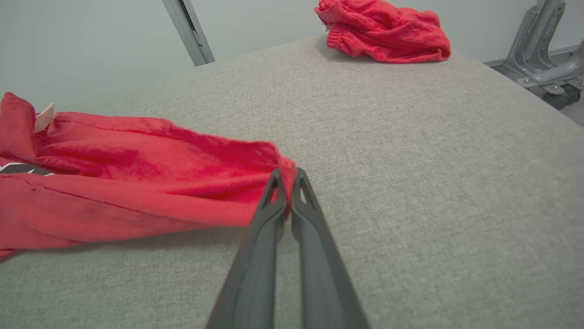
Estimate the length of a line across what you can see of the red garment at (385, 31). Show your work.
Real span: about 12.8 cm
Edges: (329, 31), (443, 31)
Span in the image = 443 - 329 = 114 px
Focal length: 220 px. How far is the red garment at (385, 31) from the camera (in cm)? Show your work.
Distance = focal length * real span / span in the image = 220 * 12.8 / 114 = 24.7 cm
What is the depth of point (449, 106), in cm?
19.4
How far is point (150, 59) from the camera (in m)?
0.618
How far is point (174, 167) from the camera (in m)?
0.169
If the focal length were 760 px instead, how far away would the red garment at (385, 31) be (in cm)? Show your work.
Distance = focal length * real span / span in the image = 760 * 12.8 / 114 = 85.3 cm
